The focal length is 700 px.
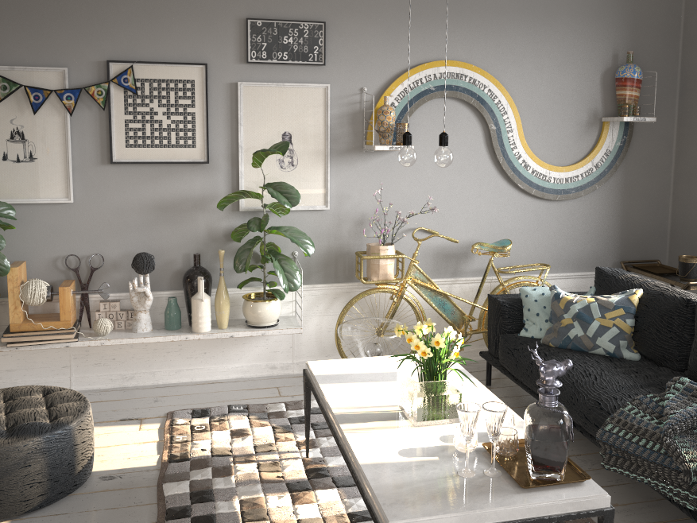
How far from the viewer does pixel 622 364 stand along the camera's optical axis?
367cm

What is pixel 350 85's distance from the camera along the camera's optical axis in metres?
4.47

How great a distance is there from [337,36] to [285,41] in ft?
1.10

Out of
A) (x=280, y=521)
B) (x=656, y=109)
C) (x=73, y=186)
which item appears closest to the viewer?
(x=280, y=521)

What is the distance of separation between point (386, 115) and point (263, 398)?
190 cm

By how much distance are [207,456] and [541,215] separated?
9.23 feet

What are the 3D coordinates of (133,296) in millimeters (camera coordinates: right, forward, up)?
(-1279, 4232, -203)

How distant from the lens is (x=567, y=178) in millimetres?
4889

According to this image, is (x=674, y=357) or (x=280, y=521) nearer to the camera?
(x=280, y=521)

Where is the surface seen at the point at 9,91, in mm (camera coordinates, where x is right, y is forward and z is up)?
(-1930, 3997, 966)

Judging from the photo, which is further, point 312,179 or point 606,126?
point 606,126

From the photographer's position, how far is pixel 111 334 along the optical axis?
4241 millimetres

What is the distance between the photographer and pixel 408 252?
4771 mm

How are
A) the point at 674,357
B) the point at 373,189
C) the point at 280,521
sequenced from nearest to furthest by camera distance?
the point at 280,521
the point at 674,357
the point at 373,189

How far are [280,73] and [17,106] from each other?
1.54 m

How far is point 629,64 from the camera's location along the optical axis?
15.5 ft

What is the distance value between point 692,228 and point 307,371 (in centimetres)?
317

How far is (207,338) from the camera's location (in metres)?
4.26

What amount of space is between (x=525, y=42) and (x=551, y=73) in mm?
288

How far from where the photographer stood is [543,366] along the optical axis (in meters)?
2.24

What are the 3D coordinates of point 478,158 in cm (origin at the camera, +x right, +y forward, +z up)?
(89, 476, 70)

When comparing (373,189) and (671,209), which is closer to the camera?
(373,189)

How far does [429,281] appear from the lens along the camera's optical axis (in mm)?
4631
